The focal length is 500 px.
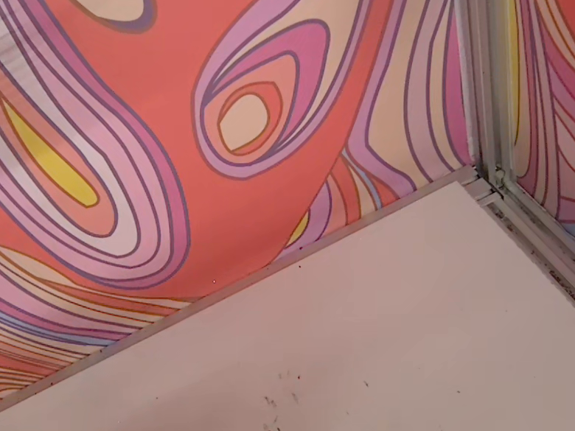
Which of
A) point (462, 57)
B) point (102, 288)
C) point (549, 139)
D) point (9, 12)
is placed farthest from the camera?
point (102, 288)

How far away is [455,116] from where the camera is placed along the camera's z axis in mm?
630

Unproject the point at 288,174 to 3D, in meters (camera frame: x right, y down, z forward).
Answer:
(-0.002, -0.046, 0.609)

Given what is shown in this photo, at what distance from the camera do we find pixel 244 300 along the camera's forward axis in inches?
24.65

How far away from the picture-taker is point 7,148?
499 mm

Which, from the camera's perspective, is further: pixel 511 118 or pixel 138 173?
pixel 511 118

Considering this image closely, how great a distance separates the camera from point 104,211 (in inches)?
22.37

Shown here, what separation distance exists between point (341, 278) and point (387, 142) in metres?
0.167

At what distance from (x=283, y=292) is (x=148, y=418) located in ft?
0.689

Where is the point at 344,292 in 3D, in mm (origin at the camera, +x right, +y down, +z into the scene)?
(64, 86, 585)

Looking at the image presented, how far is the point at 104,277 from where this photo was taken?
0.616 metres

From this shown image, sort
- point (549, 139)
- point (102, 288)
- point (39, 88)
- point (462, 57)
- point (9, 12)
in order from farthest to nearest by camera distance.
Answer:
point (102, 288) > point (462, 57) > point (549, 139) > point (39, 88) > point (9, 12)

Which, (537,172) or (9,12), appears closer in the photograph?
(9,12)

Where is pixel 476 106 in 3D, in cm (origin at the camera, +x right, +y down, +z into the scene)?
(22.3, -12.0, 61.2)

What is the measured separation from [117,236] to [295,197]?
0.737 ft

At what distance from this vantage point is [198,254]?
0.636 metres

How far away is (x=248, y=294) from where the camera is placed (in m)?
0.631

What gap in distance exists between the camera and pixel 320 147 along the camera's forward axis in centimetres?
60.1

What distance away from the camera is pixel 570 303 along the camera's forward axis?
0.491 metres

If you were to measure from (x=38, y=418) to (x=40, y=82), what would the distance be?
394 mm

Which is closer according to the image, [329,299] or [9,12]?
[9,12]

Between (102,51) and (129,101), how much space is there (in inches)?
2.06

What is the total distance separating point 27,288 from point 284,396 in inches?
13.47
